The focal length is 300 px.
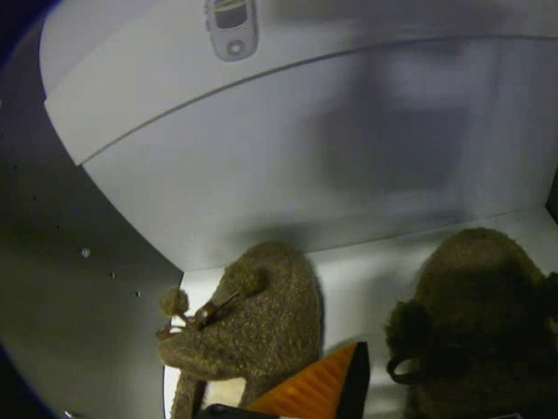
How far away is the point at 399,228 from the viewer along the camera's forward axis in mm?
211

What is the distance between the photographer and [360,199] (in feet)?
0.634

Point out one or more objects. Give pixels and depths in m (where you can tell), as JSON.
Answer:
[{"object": "white floor", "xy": [379, 270], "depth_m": 0.204}, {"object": "white cabinet", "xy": [323, 173], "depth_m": 0.182}, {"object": "phone-shaped sticker", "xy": [232, 16]}]

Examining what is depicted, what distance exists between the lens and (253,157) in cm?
18.0

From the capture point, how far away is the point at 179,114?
164 millimetres

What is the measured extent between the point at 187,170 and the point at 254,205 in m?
0.056

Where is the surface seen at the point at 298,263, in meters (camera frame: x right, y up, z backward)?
(0.012, -0.042, -0.201)

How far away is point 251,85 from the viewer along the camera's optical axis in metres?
0.145

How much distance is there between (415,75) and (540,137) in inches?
3.69

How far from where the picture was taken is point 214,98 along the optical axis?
0.504 feet

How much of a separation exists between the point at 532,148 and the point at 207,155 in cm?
20.6

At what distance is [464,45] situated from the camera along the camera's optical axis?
0.335 feet

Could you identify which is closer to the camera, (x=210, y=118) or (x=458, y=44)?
(x=458, y=44)

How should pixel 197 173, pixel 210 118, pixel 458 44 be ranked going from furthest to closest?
1. pixel 197 173
2. pixel 210 118
3. pixel 458 44

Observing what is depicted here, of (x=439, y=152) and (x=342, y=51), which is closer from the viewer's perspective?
(x=342, y=51)

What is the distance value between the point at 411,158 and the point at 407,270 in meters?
0.092

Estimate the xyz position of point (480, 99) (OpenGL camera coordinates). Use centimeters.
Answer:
(9.9, 7.0, -12.1)

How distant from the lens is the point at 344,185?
0.186m
